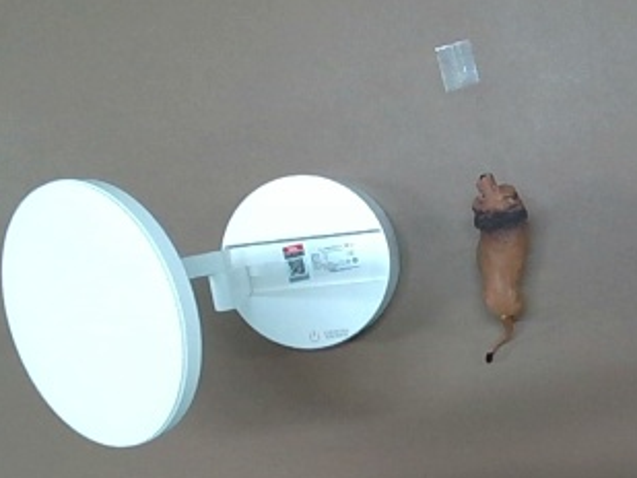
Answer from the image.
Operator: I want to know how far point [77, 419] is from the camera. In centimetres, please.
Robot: 37.7
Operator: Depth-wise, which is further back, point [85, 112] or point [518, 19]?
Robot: point [85, 112]
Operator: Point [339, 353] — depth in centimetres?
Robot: 57.8
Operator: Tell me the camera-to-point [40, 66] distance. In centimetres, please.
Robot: 63.1
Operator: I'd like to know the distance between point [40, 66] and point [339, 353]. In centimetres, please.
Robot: 29.7
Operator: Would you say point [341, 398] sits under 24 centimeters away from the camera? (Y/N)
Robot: N
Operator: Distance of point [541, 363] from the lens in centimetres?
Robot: 53.9
